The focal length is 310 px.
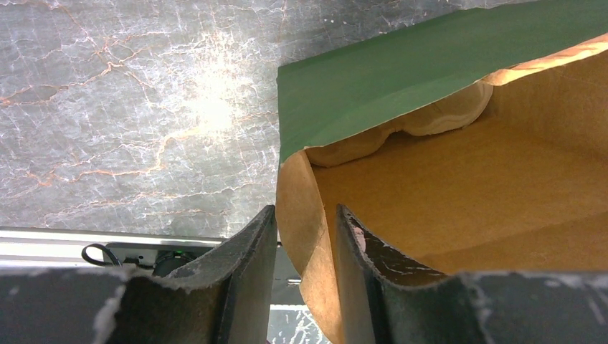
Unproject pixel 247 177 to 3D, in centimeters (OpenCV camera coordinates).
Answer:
(-7.8, 0.5, 39.8)

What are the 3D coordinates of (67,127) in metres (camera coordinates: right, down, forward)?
(-0.276, -0.052, 0.351)

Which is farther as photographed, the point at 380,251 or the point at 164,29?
the point at 164,29

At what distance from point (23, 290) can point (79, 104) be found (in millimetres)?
394

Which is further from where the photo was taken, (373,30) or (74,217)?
(74,217)

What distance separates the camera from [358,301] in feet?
0.26

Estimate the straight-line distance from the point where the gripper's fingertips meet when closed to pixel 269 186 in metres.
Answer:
0.26

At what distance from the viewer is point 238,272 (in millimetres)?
74

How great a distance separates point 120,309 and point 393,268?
0.202 feet

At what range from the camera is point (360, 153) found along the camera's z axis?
0.33 metres

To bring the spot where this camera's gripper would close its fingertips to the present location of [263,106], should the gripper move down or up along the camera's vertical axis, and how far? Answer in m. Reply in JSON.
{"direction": "up", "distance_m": 0.096}

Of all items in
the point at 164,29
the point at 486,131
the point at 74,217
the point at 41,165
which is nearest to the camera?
the point at 486,131

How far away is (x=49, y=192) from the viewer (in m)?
0.38

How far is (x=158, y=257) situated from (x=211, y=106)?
225 millimetres

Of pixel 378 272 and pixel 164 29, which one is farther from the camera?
pixel 164 29

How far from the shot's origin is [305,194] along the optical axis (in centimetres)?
13.7

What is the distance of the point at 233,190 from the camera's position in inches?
15.94

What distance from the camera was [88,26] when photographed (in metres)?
0.31

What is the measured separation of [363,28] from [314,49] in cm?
5.8

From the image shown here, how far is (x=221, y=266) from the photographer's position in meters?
0.08

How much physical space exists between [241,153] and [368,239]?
0.30 m

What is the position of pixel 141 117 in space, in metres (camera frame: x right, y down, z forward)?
(-0.192, -0.063, 0.354)

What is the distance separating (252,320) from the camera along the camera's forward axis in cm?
8.5

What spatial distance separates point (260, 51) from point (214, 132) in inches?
4.28

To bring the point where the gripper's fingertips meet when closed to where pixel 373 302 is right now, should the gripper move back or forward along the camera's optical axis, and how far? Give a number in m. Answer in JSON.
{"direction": "back", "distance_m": 0.087}

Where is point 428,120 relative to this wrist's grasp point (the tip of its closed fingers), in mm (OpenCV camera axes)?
(125, -72, 169)

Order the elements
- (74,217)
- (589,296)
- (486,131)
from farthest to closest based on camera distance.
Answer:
(74,217)
(486,131)
(589,296)
